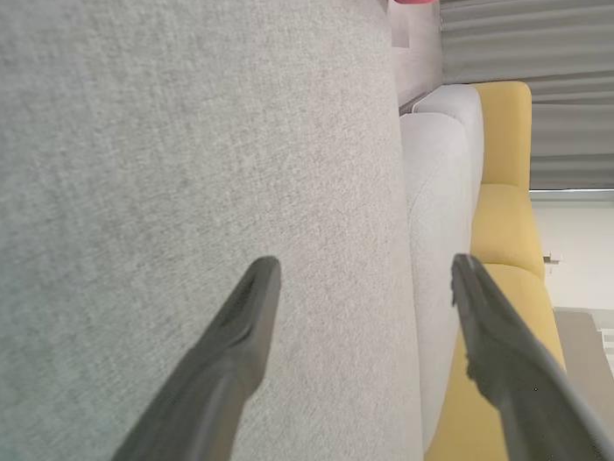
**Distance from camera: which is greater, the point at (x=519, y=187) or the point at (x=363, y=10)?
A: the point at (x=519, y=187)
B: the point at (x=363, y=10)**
A

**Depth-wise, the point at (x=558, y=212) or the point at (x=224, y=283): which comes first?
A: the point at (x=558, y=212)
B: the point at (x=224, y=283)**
B

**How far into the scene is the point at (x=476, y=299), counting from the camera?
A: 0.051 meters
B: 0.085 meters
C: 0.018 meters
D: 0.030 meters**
B

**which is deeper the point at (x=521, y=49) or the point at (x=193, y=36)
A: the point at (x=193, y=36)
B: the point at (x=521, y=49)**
B

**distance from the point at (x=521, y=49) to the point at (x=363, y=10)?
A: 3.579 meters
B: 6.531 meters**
A

